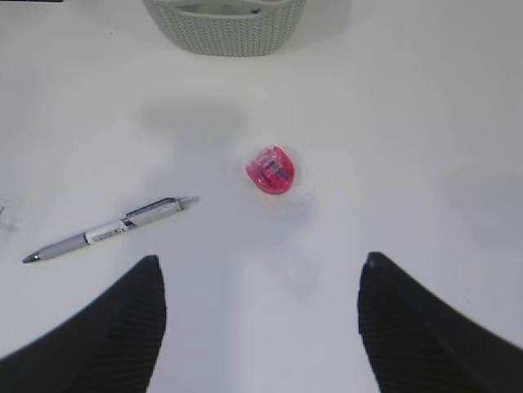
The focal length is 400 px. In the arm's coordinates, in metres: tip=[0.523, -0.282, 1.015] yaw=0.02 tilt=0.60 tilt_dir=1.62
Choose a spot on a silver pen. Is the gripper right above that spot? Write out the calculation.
Silver pen: pixel (167, 206)
Going straight down, the gripper lands at: (260, 257)
Gap right in the image ≈ -0.081 m
Gap up in the image ≈ 0.045 m
Image right, in the arm's axes = (cos(yaw), sin(yaw)) = (cos(0.02), sin(0.02)) = (1.000, 0.020)
Image up, in the arm's axes = (-sin(yaw), cos(yaw)) = (-0.020, 1.000)
Move = gap right × image right + gap up × image up = -0.081 × (1.000, 0.020) + 0.045 × (-0.020, 1.000) = (-0.082, 0.043) m
New position = tip + move = (0.523, -0.282) + (-0.082, 0.043) = (0.441, -0.239) m
Distance to move = √((-0.082)² + 0.043²) = 0.093 m
Lined up (within 0.02 m)? 0.093 ≥ 0.02, so no
